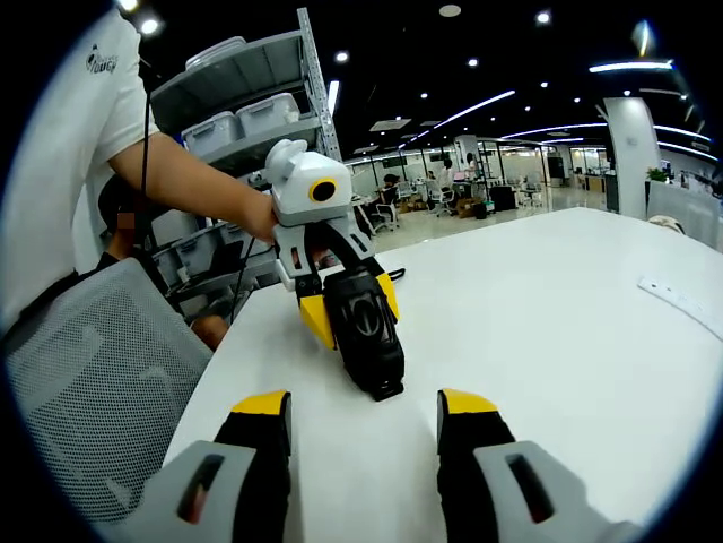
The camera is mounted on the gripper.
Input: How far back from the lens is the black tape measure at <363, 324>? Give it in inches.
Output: It's roughly 6.7 inches from the lens.
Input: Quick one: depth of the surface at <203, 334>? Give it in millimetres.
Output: 628 millimetres from the camera.
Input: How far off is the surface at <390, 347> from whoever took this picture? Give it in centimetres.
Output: Its depth is about 17.1 centimetres.
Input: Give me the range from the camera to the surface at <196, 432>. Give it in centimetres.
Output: About 14.3 centimetres.
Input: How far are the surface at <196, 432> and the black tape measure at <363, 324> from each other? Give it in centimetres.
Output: Approximately 19.0 centimetres.
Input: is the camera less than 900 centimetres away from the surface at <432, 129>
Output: Yes.
